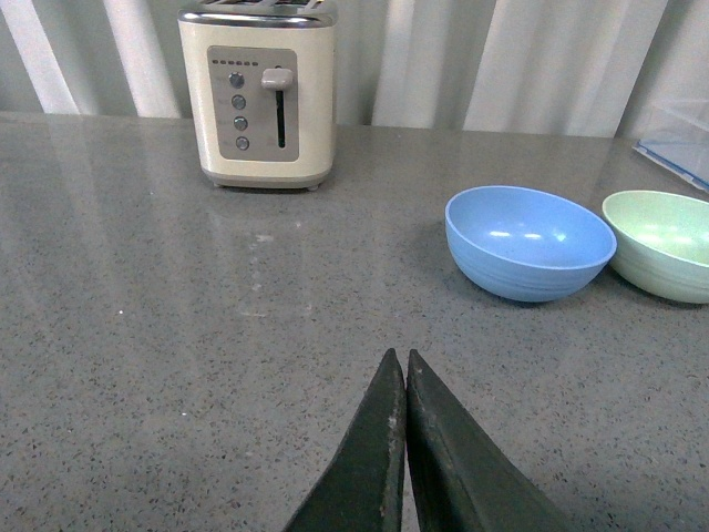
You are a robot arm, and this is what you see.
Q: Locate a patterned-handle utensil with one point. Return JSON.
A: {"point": null}
Q: Give a pixel on a blue bowl, and its distance along the optical axis in mm. Return JSON.
A: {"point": [531, 241], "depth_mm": 409}
